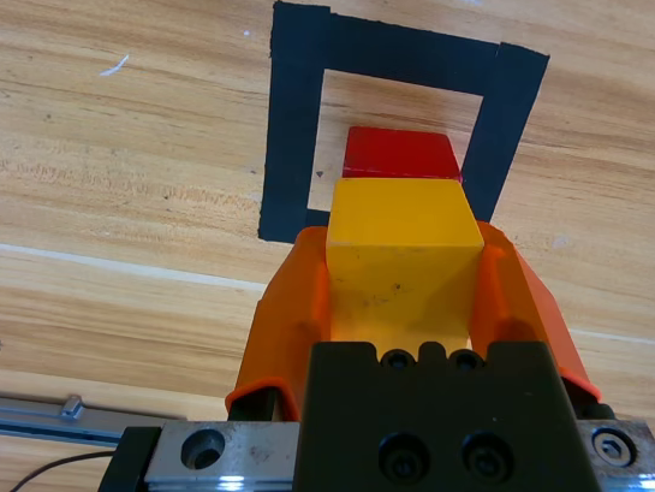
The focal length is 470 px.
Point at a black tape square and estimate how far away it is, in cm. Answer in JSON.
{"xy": [295, 131], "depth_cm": 19.1}
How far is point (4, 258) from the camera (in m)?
0.225
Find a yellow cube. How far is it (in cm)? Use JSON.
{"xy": [403, 246], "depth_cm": 12.0}
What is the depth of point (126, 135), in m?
0.193
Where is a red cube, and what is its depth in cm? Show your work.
Pixel: (400, 153)
Edge pixels: (346, 151), (455, 156)
Apparent span = sqrt((455 - 346)**2 + (156 - 151)**2) = 109 px
Physical span ~ 4.0 cm
Distance = focal length * physical span / apparent span = 470 * 4.0 / 109 = 17.2 cm
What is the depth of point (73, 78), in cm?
18.1
